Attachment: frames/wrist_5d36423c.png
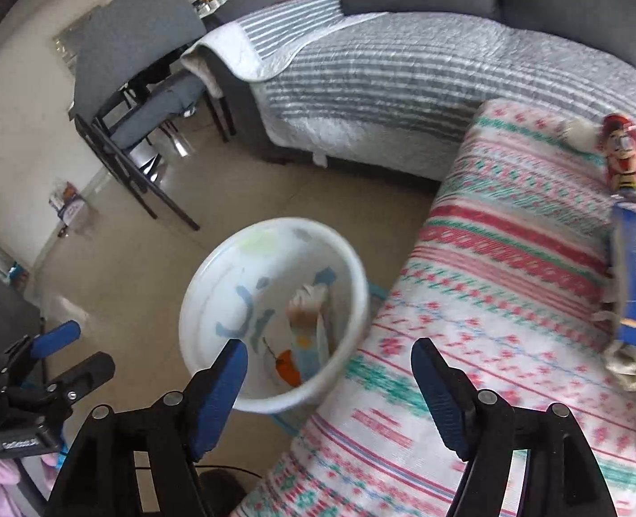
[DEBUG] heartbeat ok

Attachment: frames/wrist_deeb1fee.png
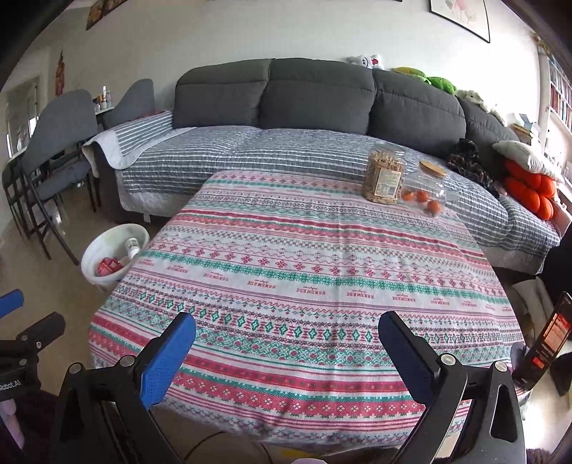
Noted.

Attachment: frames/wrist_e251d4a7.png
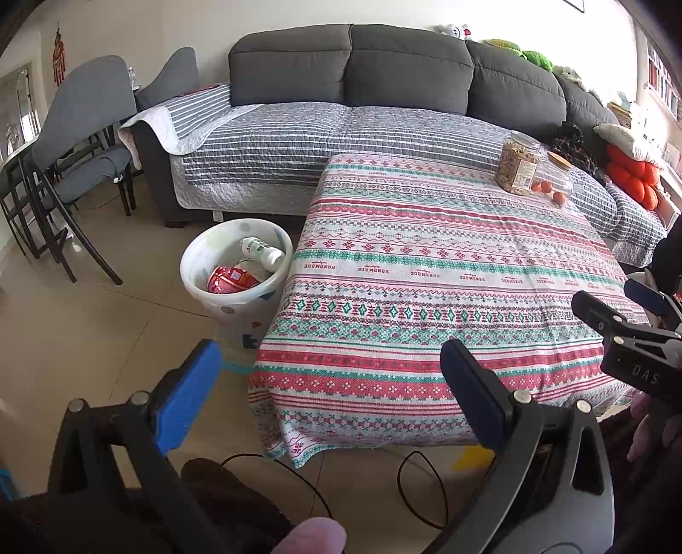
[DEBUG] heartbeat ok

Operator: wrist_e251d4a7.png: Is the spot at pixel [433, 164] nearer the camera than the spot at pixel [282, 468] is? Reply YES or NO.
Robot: NO
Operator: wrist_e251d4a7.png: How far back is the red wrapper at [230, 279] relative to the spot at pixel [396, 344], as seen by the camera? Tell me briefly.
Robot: by 0.13 m
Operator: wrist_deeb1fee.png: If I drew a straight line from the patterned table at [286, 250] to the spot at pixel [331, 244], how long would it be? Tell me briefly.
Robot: 0.08 m or so.
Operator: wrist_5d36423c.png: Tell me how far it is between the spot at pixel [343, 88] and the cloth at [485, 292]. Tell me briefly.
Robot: 0.48 m
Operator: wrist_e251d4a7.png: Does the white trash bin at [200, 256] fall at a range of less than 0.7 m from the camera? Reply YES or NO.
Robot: YES
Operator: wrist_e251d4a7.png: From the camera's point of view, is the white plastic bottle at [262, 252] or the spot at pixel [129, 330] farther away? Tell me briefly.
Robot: Farther: the spot at pixel [129, 330]
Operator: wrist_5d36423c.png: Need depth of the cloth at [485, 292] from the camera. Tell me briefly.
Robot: Around 0.16 m.
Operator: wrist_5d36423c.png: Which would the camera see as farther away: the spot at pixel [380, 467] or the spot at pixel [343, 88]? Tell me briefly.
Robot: The spot at pixel [343, 88].
